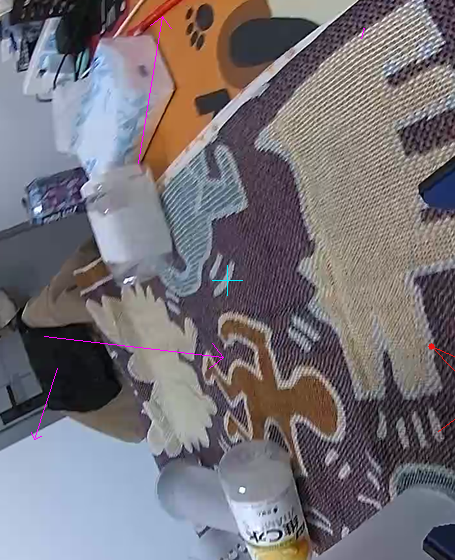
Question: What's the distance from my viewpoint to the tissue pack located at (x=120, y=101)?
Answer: About 30.7 cm

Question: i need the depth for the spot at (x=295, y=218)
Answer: About 23.2 cm

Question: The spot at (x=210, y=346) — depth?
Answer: About 38.0 cm

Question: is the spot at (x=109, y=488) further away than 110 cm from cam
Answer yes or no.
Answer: Yes

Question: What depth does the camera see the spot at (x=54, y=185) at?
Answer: About 48.6 cm

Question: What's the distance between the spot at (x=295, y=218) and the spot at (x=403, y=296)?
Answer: About 8.1 cm

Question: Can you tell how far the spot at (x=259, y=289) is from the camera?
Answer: About 28.5 cm

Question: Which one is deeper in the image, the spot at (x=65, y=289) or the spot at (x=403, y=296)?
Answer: The spot at (x=65, y=289)

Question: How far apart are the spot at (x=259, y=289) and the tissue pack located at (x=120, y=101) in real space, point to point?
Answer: About 19.9 cm

